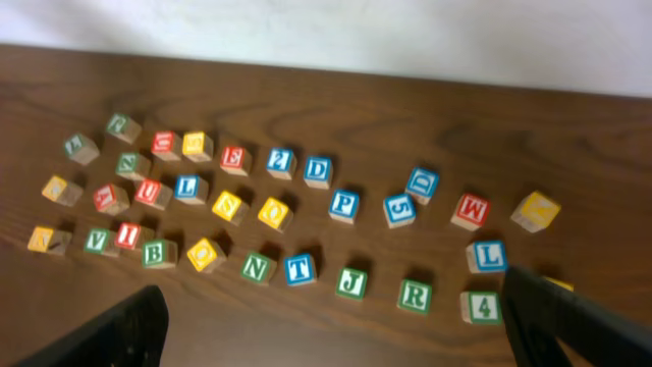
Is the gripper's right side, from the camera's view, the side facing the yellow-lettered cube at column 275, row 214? no
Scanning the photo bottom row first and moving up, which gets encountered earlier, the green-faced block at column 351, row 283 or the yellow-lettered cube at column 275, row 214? the green-faced block
